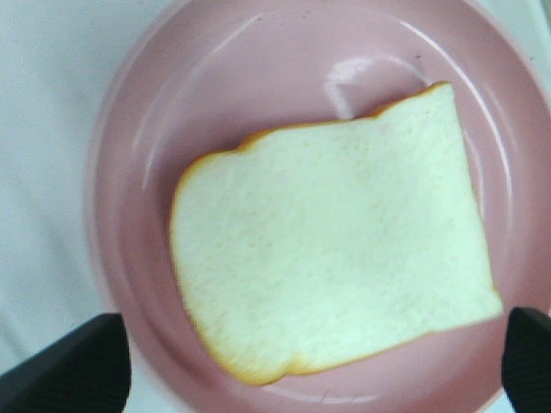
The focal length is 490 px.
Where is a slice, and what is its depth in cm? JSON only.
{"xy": [328, 242], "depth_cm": 19.7}
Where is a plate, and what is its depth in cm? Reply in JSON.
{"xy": [220, 71], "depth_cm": 19.8}
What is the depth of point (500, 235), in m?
0.245
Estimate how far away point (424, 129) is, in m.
0.207
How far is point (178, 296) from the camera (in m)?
0.192
